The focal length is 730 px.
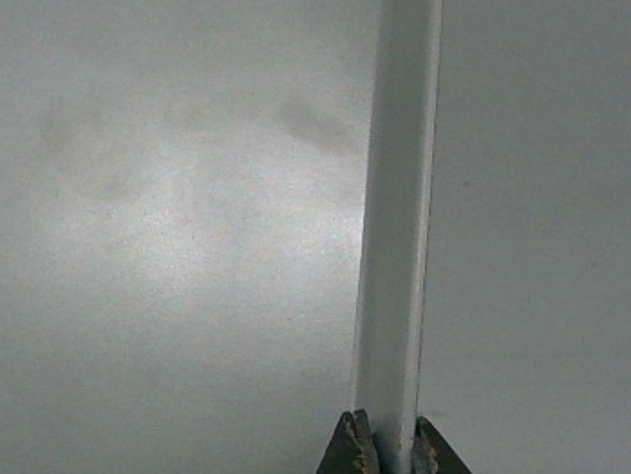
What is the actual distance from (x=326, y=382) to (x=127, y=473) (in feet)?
0.110

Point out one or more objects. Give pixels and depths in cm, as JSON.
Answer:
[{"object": "tray", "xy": [46, 190], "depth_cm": 12.4}]

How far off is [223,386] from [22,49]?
0.240 ft

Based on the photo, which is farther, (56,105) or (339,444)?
(56,105)

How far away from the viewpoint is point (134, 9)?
0.133m

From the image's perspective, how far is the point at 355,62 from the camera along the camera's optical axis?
0.124 m

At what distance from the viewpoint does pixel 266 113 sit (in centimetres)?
12.3

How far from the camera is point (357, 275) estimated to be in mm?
113

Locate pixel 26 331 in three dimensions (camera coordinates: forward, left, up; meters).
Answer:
(0.117, 0.047, -0.016)

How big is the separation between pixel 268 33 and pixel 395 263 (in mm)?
47

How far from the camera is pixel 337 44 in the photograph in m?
0.126

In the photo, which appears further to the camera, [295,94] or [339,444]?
[295,94]

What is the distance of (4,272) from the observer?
121mm

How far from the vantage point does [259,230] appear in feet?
0.383

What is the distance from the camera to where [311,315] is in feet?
0.366

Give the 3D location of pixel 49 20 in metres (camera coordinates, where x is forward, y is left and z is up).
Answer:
(0.135, 0.049, 0.040)

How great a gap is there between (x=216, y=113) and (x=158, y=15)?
23 mm
